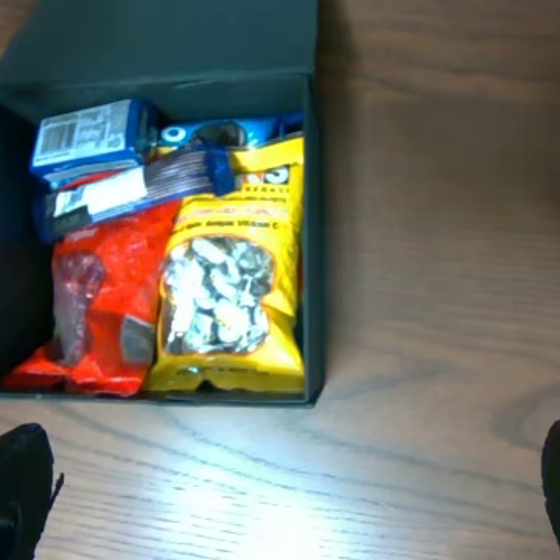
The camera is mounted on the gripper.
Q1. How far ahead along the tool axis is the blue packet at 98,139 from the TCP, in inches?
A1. 9.2 inches

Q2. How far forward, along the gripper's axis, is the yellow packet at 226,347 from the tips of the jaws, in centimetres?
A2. 18.4 centimetres

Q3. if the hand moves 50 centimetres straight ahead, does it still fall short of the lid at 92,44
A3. nope

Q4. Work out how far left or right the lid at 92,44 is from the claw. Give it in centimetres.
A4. left by 12.1 centimetres

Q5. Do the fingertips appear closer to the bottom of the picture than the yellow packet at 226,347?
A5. yep

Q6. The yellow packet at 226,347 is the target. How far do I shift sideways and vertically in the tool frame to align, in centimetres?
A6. left by 3.9 centimetres and down by 9.2 centimetres

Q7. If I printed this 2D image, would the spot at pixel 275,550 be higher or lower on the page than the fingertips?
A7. lower

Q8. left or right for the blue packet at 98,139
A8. left

